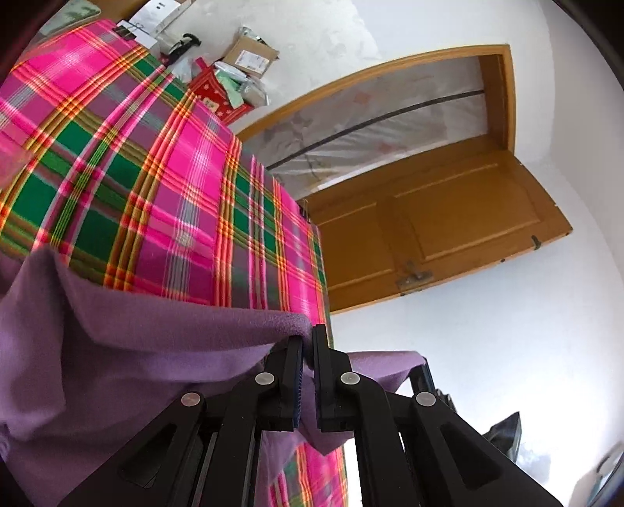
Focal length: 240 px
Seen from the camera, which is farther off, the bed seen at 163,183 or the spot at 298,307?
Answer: spot at 298,307
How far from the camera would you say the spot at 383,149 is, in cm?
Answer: 158.0
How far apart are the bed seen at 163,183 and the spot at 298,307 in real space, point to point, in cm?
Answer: 30.9
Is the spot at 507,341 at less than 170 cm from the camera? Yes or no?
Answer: Yes.
